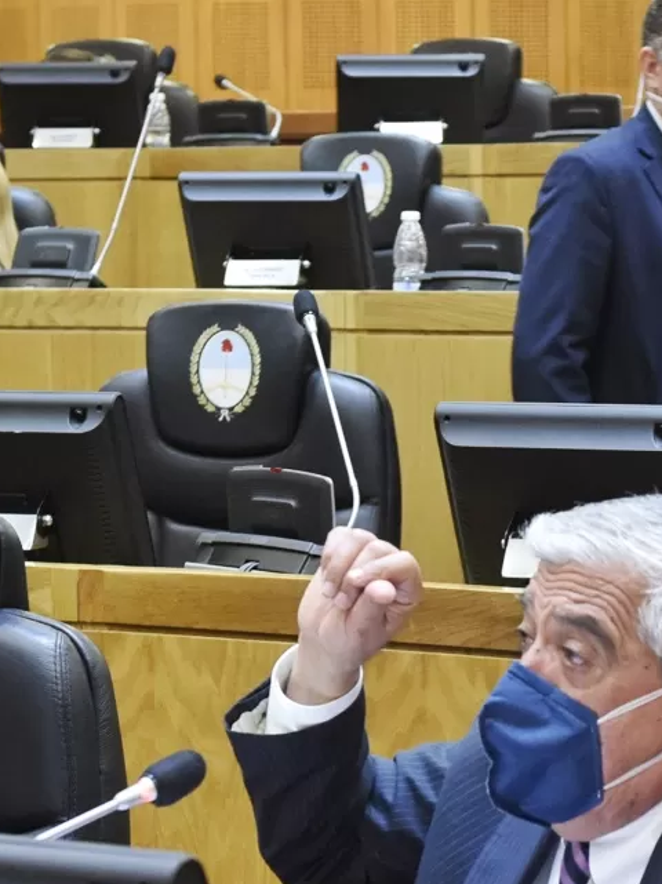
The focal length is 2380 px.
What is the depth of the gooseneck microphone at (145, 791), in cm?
184.8
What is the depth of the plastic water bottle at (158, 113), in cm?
768.8
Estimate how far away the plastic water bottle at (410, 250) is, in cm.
598.4
